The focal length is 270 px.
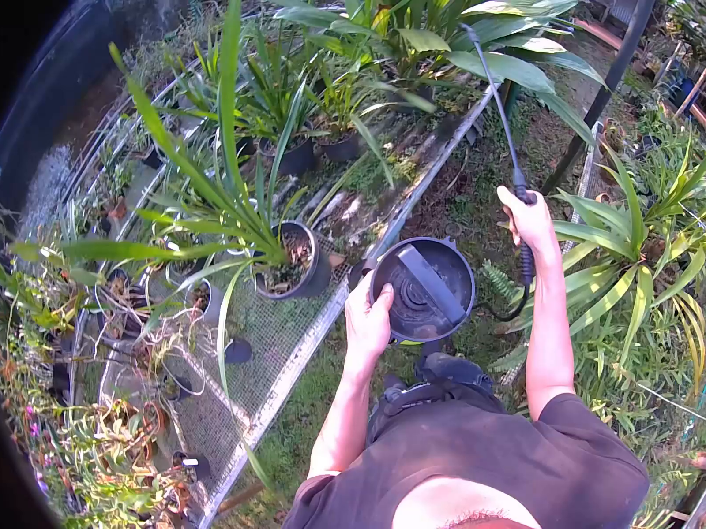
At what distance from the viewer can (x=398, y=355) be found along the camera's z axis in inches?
53.62

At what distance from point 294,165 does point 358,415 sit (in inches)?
36.61

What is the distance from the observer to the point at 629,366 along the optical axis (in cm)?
40.2

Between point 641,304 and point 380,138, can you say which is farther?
point 380,138

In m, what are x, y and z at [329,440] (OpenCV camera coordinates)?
(-0.045, 0.263, 0.348)

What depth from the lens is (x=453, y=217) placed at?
1451 millimetres

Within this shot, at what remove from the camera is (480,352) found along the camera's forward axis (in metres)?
1.324

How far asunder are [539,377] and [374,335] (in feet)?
0.860

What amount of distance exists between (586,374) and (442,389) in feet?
1.375

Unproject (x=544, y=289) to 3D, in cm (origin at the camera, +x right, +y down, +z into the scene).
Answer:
(27.3, 3.6, 31.9)

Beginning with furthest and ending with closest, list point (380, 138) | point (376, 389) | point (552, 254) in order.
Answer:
point (376, 389) → point (380, 138) → point (552, 254)

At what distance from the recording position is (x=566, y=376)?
292 millimetres

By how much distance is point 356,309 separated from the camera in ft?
1.159

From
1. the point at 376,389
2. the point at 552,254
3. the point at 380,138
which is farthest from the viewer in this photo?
the point at 376,389

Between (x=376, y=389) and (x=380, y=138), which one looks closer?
(x=380, y=138)

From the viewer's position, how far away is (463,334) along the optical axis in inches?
53.06

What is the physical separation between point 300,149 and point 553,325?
40.96 inches

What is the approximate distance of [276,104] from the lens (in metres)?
0.672

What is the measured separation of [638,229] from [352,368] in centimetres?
62.7

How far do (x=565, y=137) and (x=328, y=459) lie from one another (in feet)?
8.024

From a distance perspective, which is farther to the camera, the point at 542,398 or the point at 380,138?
the point at 380,138

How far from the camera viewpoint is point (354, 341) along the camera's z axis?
1.141 feet

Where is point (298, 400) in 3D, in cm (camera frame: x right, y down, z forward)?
(-32.4, 74.9, 135.6)
